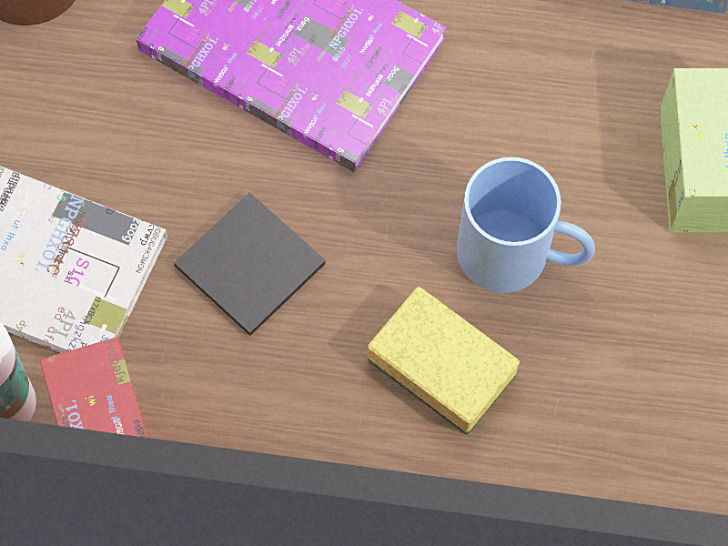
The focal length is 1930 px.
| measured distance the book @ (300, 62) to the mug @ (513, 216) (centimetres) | 23 |
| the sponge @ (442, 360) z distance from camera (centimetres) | 159 |
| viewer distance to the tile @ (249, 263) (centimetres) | 165 |
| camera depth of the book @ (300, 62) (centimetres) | 170 |
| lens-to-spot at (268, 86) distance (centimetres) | 170 |
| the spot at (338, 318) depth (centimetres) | 164 |
